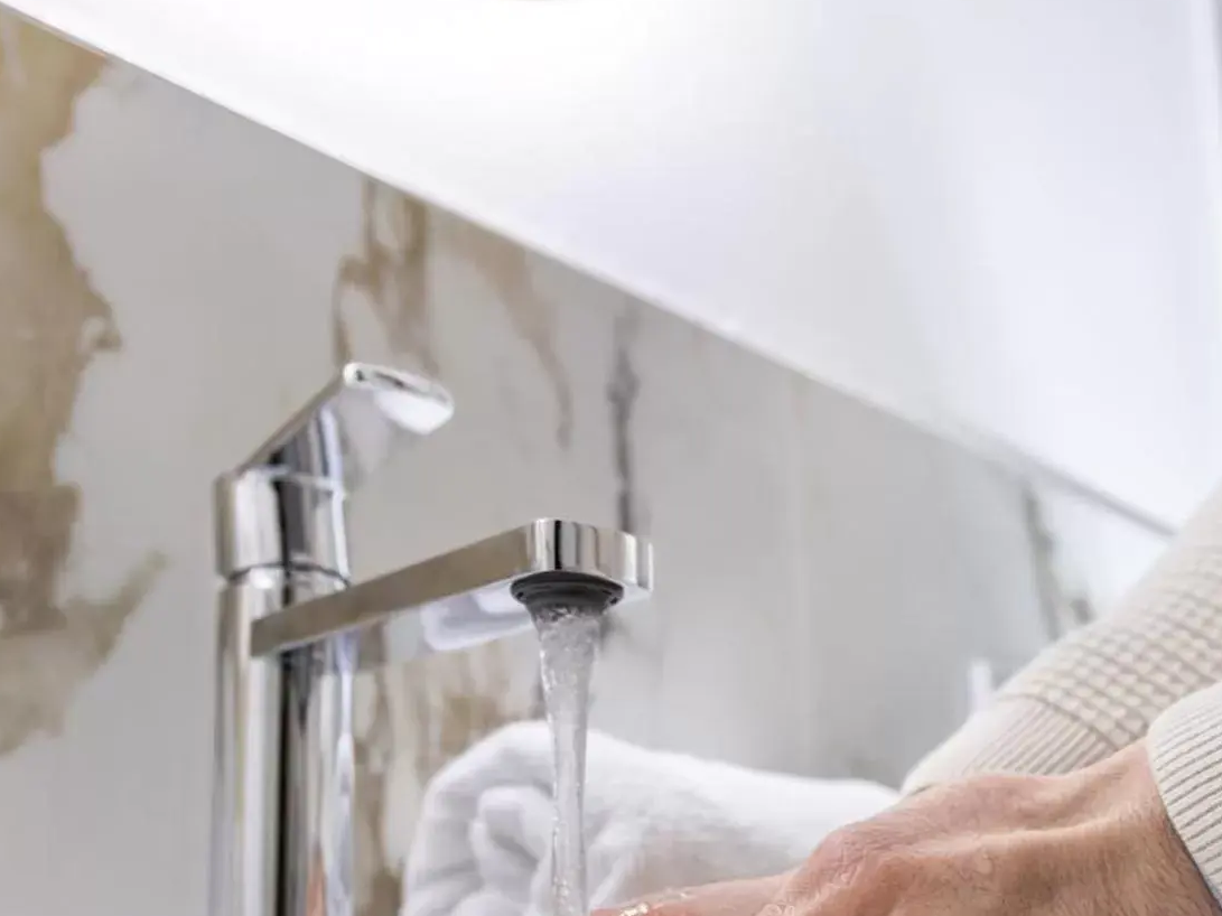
Question: What's the camera's distance to the chrome faucet (cm)?
Answer: approximately 67.1 centimeters

Question: Let me know the depth of the white towel at (628, 849). (in cm)
Answer: approximately 70.3 centimeters

